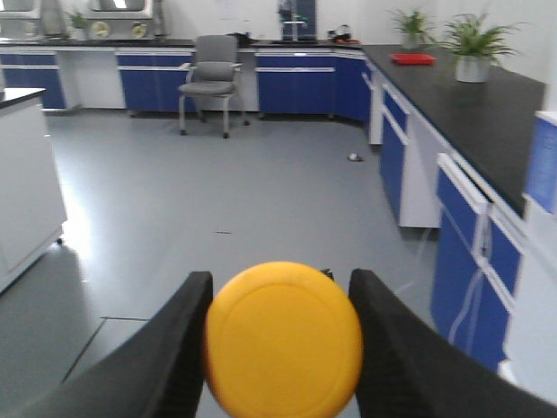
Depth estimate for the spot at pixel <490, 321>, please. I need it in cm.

109.2 centimeters

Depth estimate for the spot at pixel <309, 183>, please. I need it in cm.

296.0 centimeters

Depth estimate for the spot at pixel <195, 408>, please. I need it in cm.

10.1 centimeters

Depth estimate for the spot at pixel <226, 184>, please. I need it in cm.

308.5 centimeters

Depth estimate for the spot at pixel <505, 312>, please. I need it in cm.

99.8 centimeters

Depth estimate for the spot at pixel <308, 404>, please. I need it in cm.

9.3 centimeters

